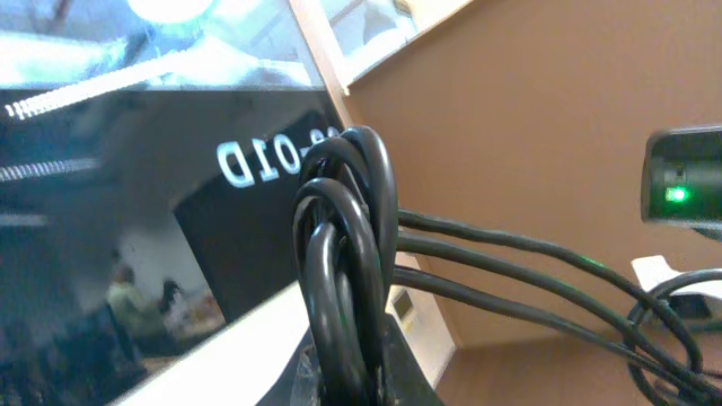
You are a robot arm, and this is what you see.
is the camera less than 50 centimetres away from the surface at (428, 108)
True or false? -> false
What's the depth to the surface at (21, 62)? Use a full sentence. -> In camera coordinates, the surface at (21, 62) has a depth of 50.6 centimetres.
camera-to-surface at (279, 184) minus camera-to-surface at (195, 349)? Use a full sentence. -> The extra depth of the surface at (279, 184) over the surface at (195, 349) is 24.6 centimetres.
